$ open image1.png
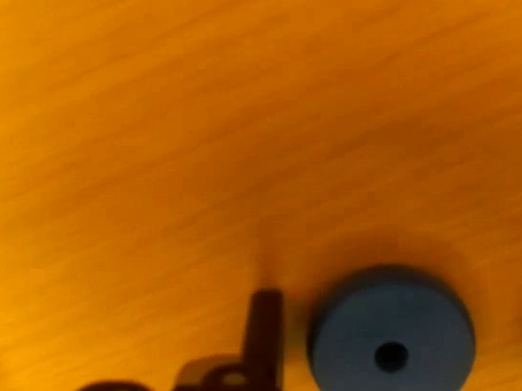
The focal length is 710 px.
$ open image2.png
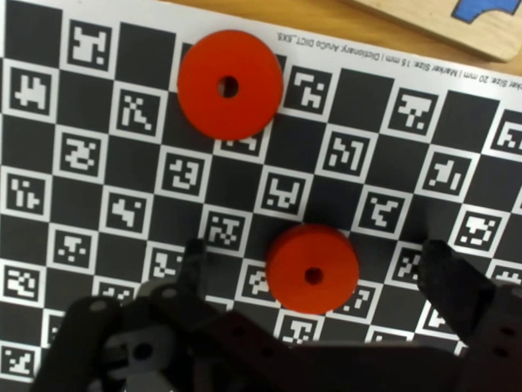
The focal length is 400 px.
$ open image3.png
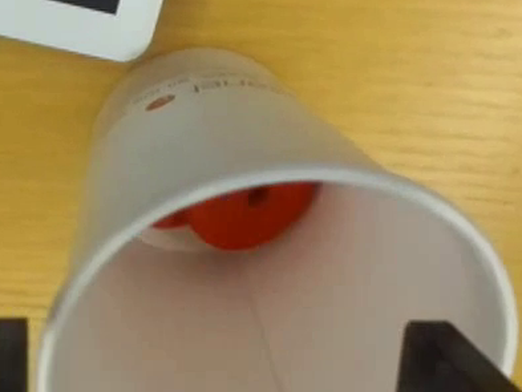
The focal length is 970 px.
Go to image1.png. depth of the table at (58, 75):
15.0 centimeters
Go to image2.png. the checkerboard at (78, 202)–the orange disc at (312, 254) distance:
9.5 centimeters
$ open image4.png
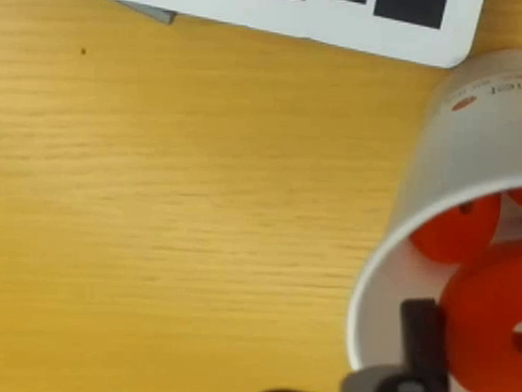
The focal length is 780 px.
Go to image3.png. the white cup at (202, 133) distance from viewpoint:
19.3 centimeters
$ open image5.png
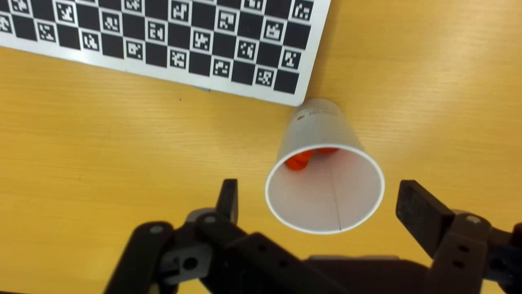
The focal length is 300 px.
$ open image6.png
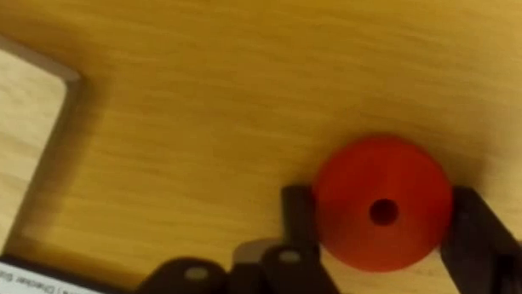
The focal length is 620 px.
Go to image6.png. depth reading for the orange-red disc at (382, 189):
15.8 centimeters
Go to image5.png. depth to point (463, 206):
36.1 centimeters
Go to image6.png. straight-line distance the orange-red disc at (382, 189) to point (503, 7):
5.4 centimeters
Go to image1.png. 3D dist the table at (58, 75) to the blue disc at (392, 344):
9.5 centimeters
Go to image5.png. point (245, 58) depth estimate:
26.7 centimeters
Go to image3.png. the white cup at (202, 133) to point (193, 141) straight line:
0.5 centimeters
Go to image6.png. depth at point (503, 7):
15.3 centimeters
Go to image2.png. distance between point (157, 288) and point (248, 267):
5.9 centimeters
